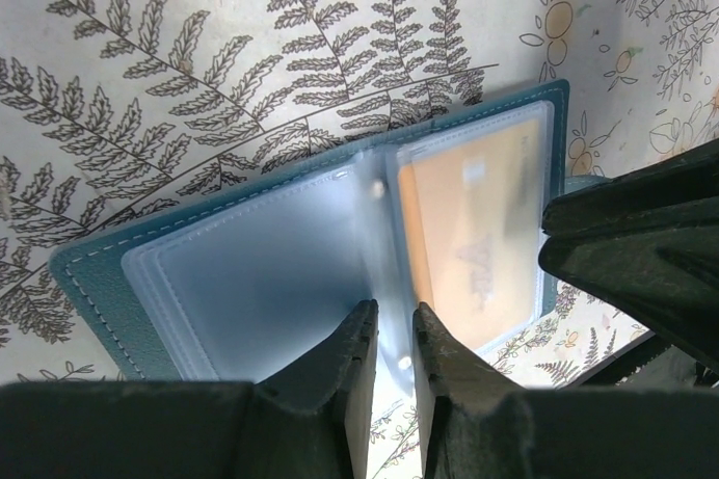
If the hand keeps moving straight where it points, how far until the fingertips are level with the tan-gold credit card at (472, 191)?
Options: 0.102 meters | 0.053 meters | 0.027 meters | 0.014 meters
0.027 meters
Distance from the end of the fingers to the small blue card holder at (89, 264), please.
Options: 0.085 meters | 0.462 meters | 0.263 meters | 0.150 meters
0.085 meters
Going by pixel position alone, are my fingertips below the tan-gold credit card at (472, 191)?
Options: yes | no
yes
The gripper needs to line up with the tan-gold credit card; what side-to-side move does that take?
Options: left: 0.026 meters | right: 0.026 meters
right: 0.026 meters
